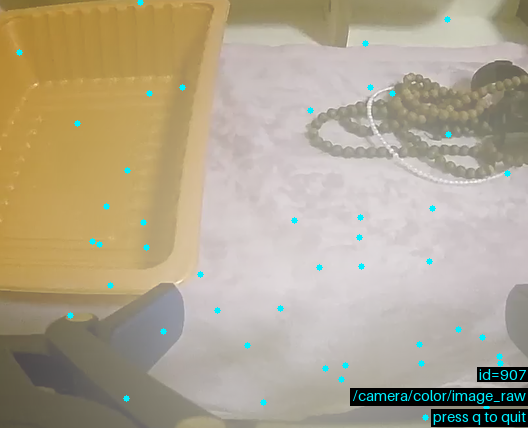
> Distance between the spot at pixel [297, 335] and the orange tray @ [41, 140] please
Straight line: 23.6 centimeters.
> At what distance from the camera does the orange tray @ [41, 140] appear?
Somewhere near 34.6 centimeters.
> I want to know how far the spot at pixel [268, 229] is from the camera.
Estimated at 29.2 centimeters.
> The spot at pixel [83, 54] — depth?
That's 37.9 centimeters.
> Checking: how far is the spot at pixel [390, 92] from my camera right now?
Approximately 37.9 centimeters.
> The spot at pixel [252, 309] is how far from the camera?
It's 26.8 centimeters away.
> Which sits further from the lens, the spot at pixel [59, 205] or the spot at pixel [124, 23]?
The spot at pixel [124, 23], it's more distant.
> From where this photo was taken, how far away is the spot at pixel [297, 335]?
Estimated at 27.9 centimeters.
